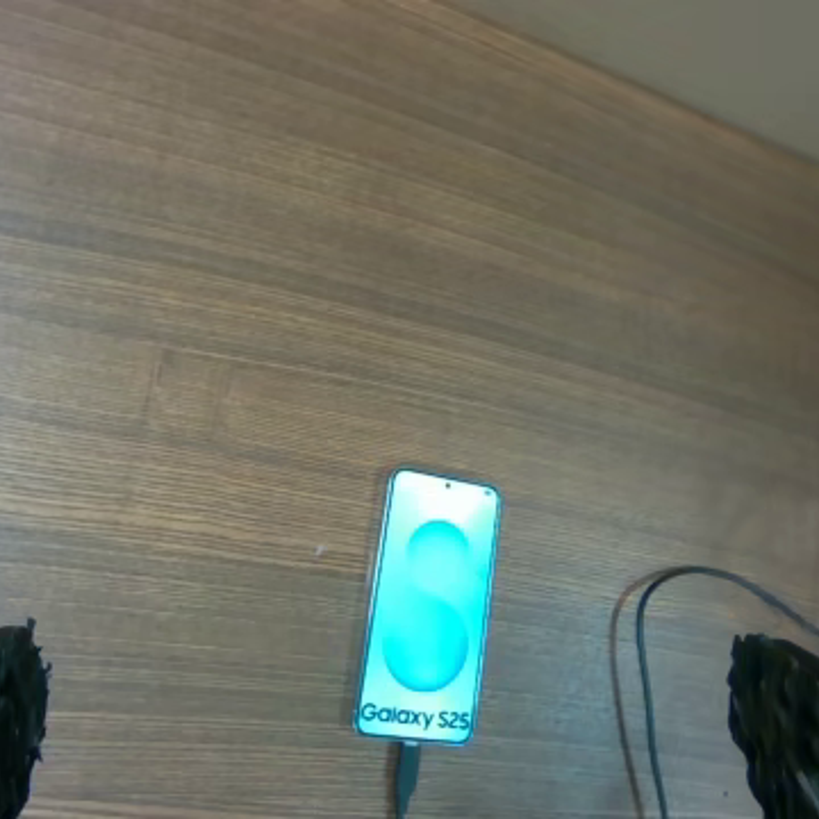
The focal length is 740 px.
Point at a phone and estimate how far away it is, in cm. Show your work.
Location: (417, 697)
Opposite edges: (412, 739), (448, 478)
Size in pixels = √((448 − 412)² + (739 − 478)²) = 263 px
True size ≈ 14.5 cm
Depth = focal length × true size ÷ size in pixels = 740 × 14.5 ÷ 263 = 40.8 cm
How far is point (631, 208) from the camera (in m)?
0.538
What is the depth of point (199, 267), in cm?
41.2
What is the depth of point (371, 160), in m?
0.465
